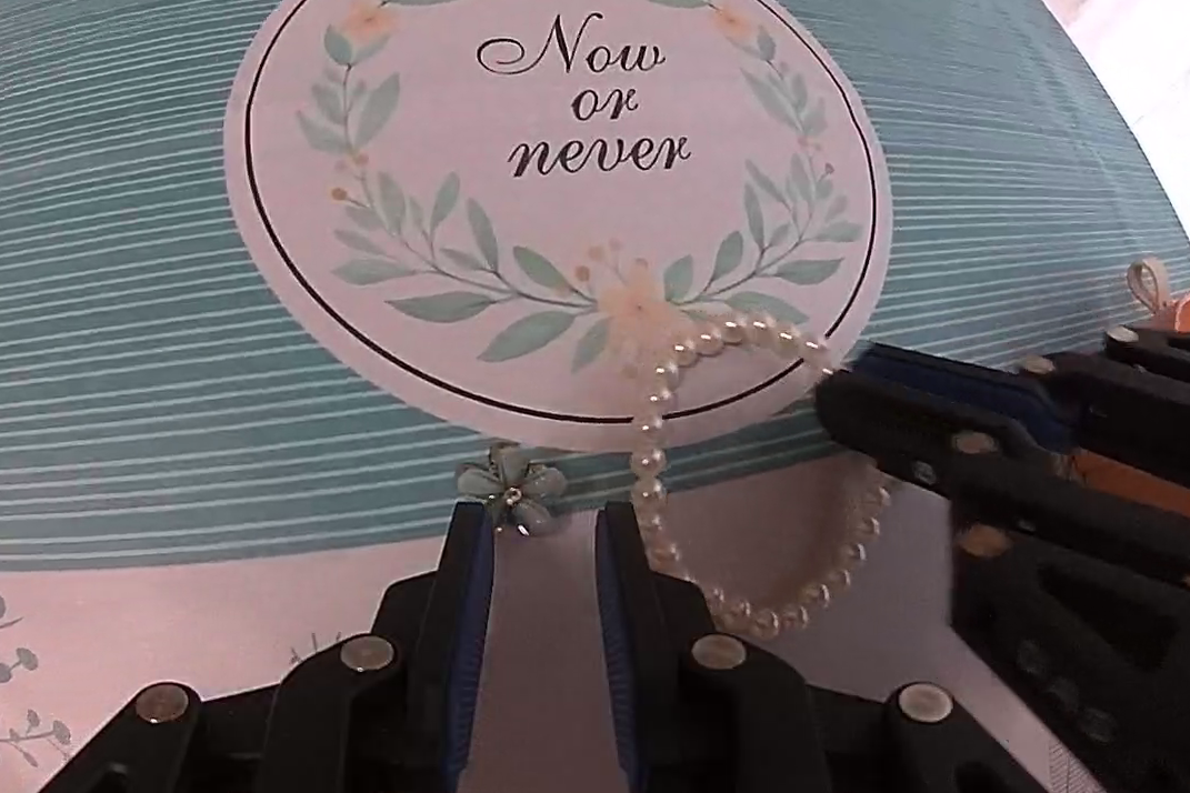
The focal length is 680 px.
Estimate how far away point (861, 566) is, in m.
0.15
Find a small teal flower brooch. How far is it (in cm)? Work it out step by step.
Location: (511, 482)
Edge pixels: (468, 462), (551, 513)
Apparent span = √((551 - 468)² + (513 - 462)²) = 97 px
Real span ≈ 2.1 cm
Depth = focal length × real span / apparent span = 680 × 2.1 / 97 = 14.7 cm
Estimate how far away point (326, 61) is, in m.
0.18
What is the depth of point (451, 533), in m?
0.11
